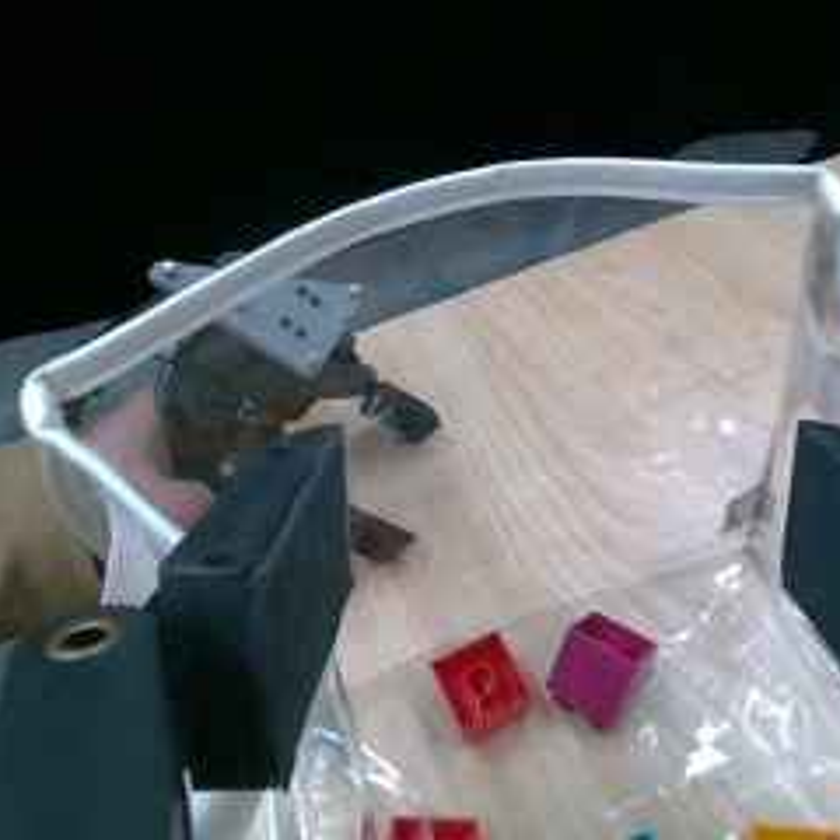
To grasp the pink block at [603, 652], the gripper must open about 2.8 cm.
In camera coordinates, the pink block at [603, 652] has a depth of 29.8 cm.
